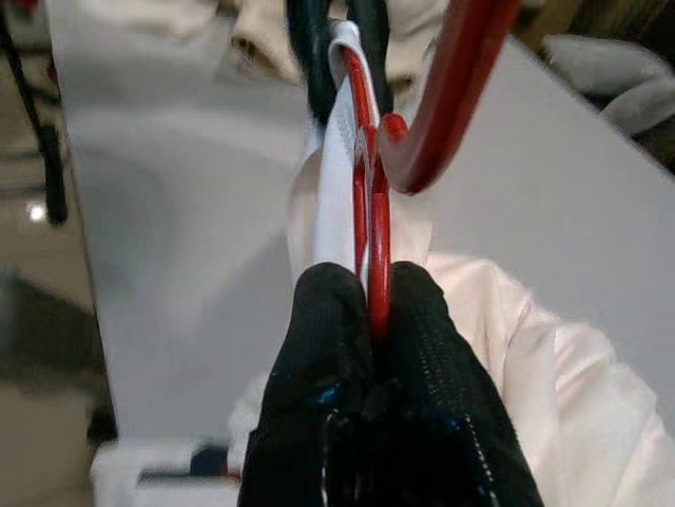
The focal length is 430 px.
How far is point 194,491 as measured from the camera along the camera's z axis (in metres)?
0.20

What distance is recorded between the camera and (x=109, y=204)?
31.6 cm

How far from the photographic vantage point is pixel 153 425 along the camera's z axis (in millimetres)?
234

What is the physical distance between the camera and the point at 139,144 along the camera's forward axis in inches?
14.30

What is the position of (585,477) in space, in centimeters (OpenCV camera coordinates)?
(13.2, 11.9, 22.1)

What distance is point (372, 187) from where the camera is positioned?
93 millimetres

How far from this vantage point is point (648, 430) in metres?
0.23

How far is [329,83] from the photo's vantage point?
0.16 m

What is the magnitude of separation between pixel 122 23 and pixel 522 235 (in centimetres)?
49.8

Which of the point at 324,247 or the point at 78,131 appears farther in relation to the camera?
the point at 78,131

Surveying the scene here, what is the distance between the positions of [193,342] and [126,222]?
0.11m

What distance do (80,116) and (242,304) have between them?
0.767ft

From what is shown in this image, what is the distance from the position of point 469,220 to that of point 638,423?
0.738 feet

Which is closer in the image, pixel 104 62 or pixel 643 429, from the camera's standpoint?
pixel 643 429

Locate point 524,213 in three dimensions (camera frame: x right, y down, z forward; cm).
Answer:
(19.9, -4.0, 44.3)

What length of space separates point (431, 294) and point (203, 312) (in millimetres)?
233

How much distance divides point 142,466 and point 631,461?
25.2 cm

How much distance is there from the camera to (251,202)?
354 mm

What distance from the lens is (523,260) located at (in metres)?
0.40

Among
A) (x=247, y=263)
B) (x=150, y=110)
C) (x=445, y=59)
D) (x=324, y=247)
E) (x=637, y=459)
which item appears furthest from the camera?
(x=150, y=110)

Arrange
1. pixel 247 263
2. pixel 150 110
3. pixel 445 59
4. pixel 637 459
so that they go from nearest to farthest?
pixel 445 59
pixel 637 459
pixel 247 263
pixel 150 110

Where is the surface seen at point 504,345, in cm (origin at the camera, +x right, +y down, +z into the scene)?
(11.3, 6.3, 28.2)

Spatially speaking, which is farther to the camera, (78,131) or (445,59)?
(78,131)
